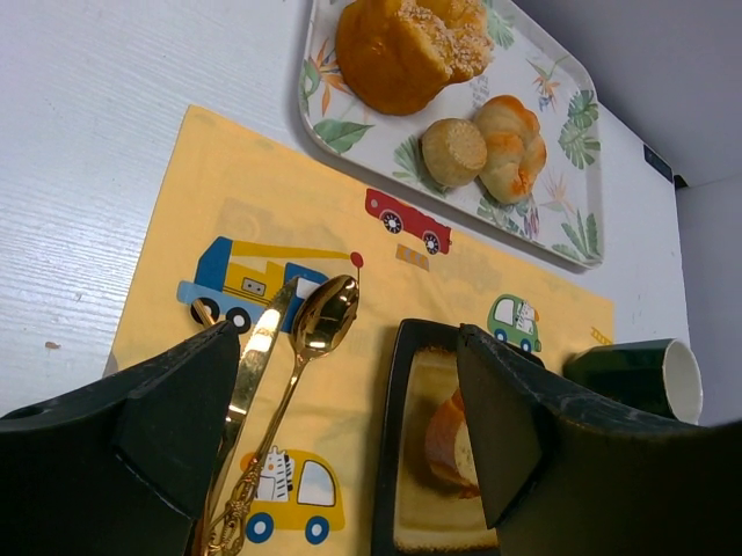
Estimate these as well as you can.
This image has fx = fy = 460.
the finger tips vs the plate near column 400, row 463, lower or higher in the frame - Higher.
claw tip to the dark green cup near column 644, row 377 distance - 0.40 m.
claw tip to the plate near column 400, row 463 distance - 0.23 m.
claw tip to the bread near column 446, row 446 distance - 0.22 m.
